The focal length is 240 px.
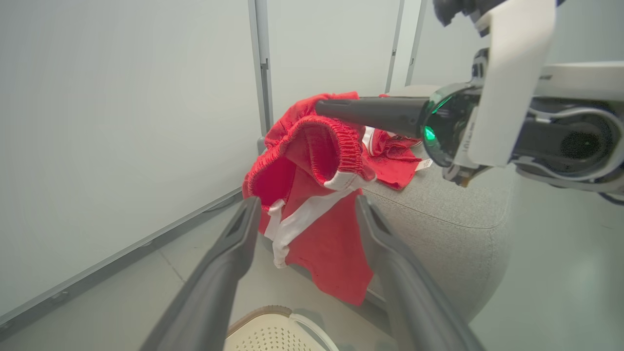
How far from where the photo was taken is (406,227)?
0.40m

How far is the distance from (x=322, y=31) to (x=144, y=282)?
3.542ft

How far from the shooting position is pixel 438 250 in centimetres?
37.9

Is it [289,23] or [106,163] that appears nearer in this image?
[106,163]

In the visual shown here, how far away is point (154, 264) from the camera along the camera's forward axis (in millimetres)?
702

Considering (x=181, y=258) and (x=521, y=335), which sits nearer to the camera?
(x=521, y=335)

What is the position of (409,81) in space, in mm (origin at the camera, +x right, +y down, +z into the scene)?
(607, -662, 1488)

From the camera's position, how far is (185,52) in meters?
0.60

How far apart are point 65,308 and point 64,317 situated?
0.03 metres

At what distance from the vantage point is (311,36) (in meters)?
0.92

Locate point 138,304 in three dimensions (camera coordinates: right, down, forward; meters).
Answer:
(-0.451, 0.309, 0.595)

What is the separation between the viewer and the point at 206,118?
0.71 meters

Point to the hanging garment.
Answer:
(317, 204)

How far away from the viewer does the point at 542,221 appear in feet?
2.88

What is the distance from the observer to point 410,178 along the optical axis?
430 millimetres

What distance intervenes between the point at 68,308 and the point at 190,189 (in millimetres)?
433

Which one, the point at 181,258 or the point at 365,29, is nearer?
the point at 181,258

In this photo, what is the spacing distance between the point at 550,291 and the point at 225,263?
0.93m
